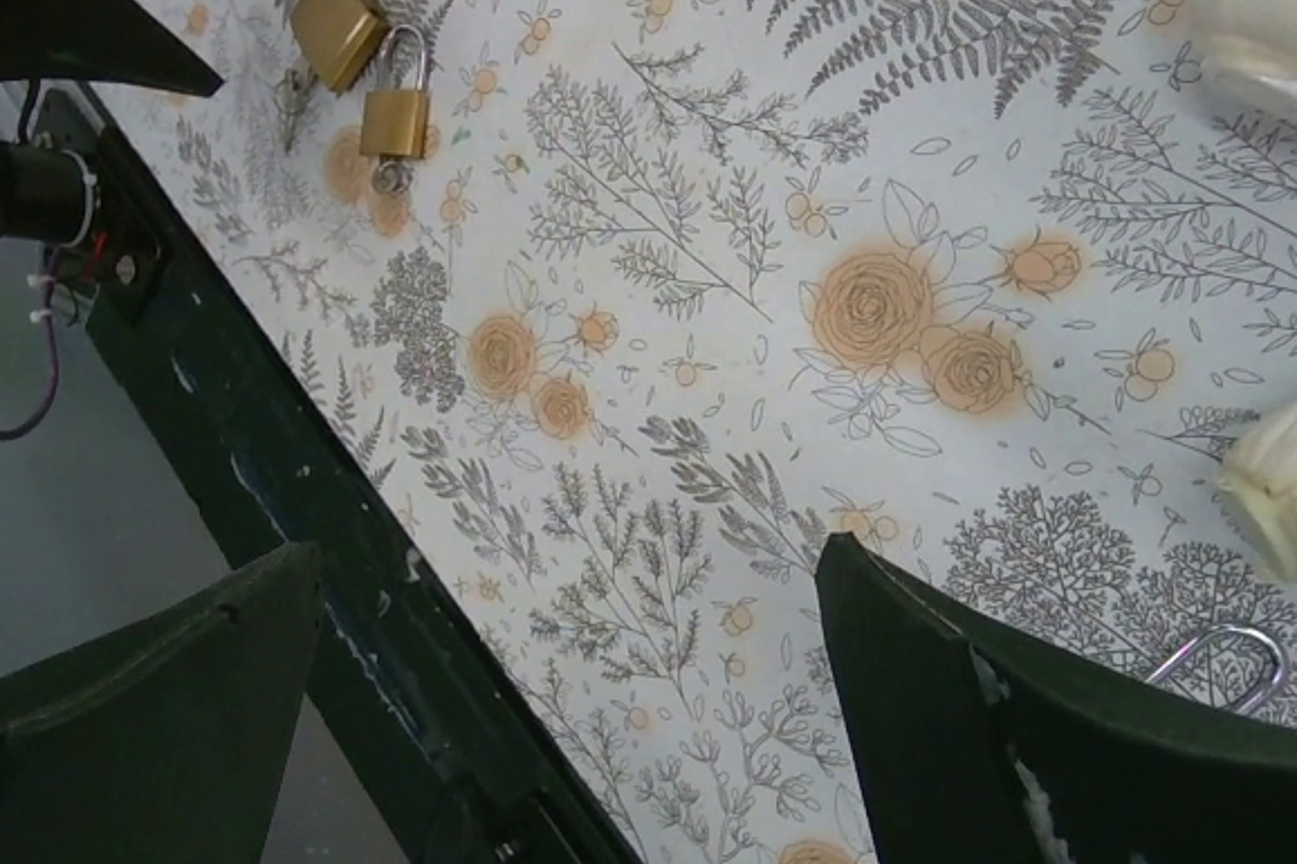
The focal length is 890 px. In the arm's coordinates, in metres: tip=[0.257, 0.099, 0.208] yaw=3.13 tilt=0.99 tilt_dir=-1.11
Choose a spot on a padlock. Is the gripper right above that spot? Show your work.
Padlock: at (396, 113)
Going straight down, the gripper lands at: (895, 488)
Gap right in the picture ≈ -0.233 m
Gap up in the picture ≈ 0.171 m
Picture right, in the arm's axes = (cos(yaw), sin(yaw)) = (cos(3.13), sin(3.13)) = (-1.000, 0.012)
Picture up, in the arm's axes = (-sin(yaw), cos(yaw)) = (-0.012, -1.000)
Move = gap right * picture right + gap up * picture up = -0.233 * (-1.000, 0.012) + 0.171 * (-0.012, -1.000) = (0.231, -0.174) m
Goal = tip + move = (0.257, 0.099) + (0.231, -0.174) = (0.488, -0.075) m
Distance to move = sqrt(0.231^2 + (-0.174)^2) = 0.289 m
Lined up (within 0.02 m)? 0.289 >= 0.02, so no
